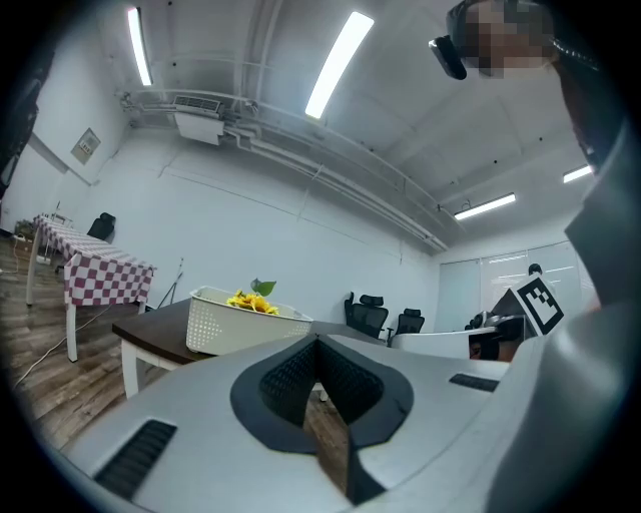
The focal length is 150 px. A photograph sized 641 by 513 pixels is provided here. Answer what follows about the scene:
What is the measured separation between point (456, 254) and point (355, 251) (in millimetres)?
2701

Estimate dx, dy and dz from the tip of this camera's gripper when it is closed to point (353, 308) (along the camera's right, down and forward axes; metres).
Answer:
(0.443, 0.676, 1.926)

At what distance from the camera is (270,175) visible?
233.0 cm

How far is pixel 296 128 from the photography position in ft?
7.07

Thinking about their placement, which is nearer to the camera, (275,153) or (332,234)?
(275,153)

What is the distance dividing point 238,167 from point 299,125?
4.146ft

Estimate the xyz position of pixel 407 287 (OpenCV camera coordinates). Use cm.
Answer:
(188.5, 67.3, 301.1)

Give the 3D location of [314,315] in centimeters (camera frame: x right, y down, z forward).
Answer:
(-9.1, 89.8, 221.2)

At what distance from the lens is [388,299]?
275.6 centimetres

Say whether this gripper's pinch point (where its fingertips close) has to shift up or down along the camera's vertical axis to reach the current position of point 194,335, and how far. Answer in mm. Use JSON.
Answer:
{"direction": "down", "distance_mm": 129}

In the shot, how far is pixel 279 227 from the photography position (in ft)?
7.39

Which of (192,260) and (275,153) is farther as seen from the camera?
(275,153)

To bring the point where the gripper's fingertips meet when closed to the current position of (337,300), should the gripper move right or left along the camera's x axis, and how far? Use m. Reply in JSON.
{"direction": "right", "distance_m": 0.251}

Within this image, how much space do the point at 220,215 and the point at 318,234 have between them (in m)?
1.55

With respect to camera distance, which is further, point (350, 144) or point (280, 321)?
point (350, 144)

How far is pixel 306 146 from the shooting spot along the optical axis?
8.038ft

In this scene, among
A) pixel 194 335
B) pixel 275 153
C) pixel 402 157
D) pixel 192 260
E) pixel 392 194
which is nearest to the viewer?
pixel 194 335

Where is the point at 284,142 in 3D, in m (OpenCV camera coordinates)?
(-0.645, -2.039, 2.293)

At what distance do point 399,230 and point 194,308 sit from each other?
3.73 metres

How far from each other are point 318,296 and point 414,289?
2.30 metres

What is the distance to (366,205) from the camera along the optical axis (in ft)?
8.40

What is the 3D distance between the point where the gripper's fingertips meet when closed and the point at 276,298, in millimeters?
2125

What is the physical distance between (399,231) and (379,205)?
3.743 ft

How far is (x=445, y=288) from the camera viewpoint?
9.828ft

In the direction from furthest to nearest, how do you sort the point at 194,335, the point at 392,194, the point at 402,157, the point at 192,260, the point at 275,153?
the point at 392,194 > the point at 402,157 > the point at 275,153 > the point at 192,260 > the point at 194,335

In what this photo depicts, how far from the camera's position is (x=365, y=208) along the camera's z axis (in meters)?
2.96

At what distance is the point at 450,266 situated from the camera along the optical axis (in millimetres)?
3040
